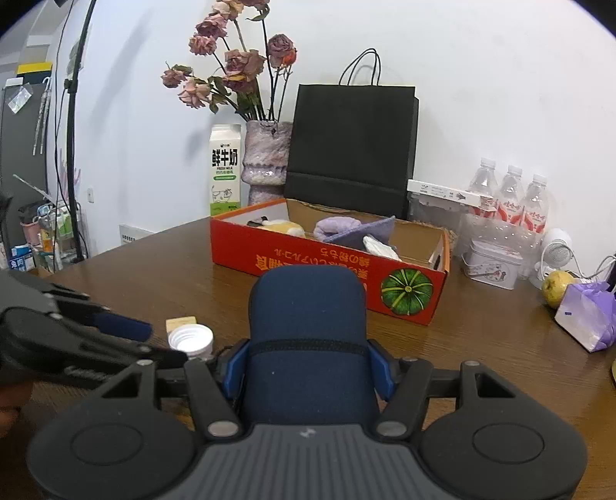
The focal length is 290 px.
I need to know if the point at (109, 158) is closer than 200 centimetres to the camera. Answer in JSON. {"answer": true}
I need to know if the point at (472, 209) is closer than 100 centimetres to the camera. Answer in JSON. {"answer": true}
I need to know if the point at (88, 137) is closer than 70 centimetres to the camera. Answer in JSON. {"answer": false}
